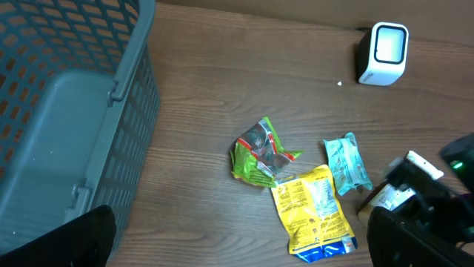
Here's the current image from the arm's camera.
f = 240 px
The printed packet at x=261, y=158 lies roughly 0.381 m from the fingertips.
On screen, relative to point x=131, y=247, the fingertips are higher.
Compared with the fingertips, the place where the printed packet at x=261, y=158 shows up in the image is higher.
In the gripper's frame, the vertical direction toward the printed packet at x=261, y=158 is down.
